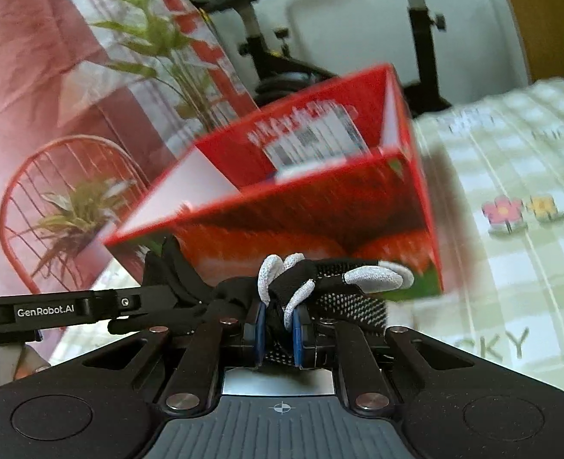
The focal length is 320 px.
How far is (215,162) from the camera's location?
477 mm

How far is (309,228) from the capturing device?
0.211 m

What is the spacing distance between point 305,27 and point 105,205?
105.2 centimetres

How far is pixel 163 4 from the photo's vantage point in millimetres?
792

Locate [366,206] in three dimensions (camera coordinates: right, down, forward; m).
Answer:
(0.050, -0.013, 0.187)

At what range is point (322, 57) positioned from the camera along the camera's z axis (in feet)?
4.000

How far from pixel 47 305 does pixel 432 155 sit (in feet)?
1.374

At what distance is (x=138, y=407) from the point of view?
0.166 ft

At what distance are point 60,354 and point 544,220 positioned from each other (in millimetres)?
706

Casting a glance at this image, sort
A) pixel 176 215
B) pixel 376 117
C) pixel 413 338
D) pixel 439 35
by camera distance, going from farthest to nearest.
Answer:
pixel 439 35
pixel 376 117
pixel 176 215
pixel 413 338

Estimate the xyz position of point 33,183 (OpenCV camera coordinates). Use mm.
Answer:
(-555, -103, 557)

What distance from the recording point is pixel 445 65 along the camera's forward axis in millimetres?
1002

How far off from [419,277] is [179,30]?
3.320 feet

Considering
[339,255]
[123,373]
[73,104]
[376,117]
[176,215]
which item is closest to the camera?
[123,373]

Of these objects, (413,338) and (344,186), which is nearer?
(413,338)

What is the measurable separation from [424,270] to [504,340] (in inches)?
3.04

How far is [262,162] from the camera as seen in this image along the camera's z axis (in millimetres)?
454

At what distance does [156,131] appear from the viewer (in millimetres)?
816

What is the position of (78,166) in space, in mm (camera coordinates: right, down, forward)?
(-483, -150, 647)

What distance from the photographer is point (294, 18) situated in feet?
3.781

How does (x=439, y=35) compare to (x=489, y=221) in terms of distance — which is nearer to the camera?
(x=489, y=221)

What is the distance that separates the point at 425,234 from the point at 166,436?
7.27 inches

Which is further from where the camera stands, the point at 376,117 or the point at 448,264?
the point at 376,117
